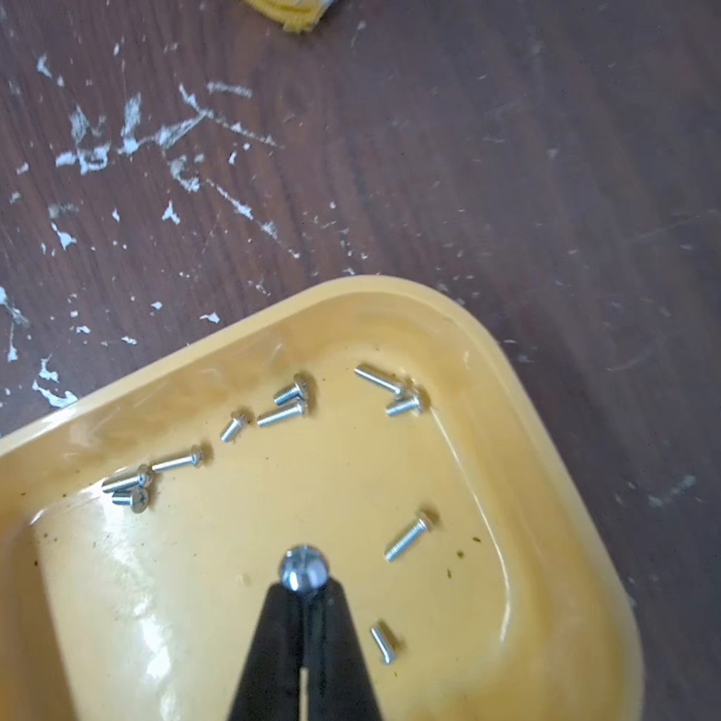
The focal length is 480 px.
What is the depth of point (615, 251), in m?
0.22
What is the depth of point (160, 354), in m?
0.23
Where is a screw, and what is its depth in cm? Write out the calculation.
Position in the image: (423, 524)
Opposite edges: (386, 558), (428, 515)
Size in pixels = sqrt((428 - 386)^2 + (558 - 515)^2) = 60 px
Actual size ≈ 2.5 cm
Depth = focal length * actual size / size in pixels = 480 * 2.5 / 60 = 20.0 cm
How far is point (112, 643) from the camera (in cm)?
21.0
